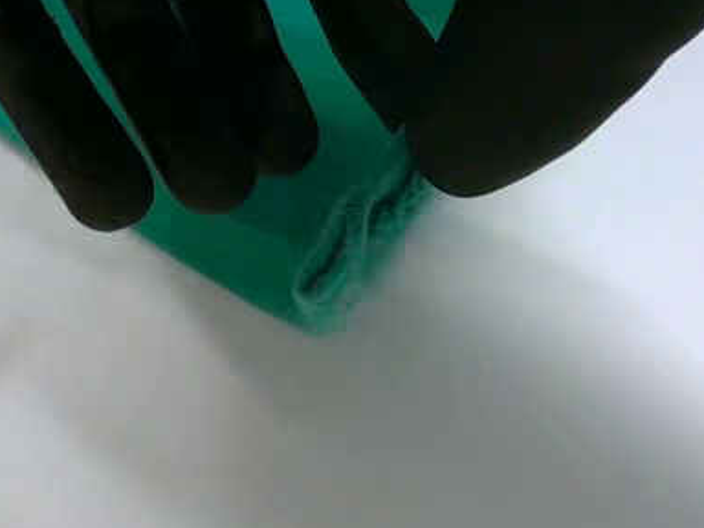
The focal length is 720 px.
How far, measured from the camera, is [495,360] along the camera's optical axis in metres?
0.221

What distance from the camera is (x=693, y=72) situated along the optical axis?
234 millimetres

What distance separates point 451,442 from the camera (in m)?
0.217

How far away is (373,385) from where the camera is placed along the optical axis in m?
0.224

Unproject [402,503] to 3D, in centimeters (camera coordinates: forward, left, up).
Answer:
(21.4, -1.4, -6.9)

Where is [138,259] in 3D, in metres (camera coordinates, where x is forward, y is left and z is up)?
(0.247, 0.075, 0.002)

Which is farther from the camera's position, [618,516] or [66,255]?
[66,255]

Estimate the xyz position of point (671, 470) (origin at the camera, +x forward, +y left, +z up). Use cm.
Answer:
(20.7, -8.7, -5.6)

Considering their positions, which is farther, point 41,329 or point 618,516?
point 41,329

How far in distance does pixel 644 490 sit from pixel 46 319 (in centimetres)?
19.5

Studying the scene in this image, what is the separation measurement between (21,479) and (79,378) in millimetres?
37

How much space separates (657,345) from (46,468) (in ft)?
0.636

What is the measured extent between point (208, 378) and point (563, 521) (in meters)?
0.113

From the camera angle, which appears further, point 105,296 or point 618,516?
point 105,296

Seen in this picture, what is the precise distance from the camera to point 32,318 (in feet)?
0.811

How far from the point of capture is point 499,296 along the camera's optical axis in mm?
225

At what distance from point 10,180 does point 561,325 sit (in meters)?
0.204

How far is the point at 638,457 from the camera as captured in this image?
0.209 metres

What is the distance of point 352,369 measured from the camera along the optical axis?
0.226m

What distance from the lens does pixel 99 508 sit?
0.746 feet

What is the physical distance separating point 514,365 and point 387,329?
3.9 cm
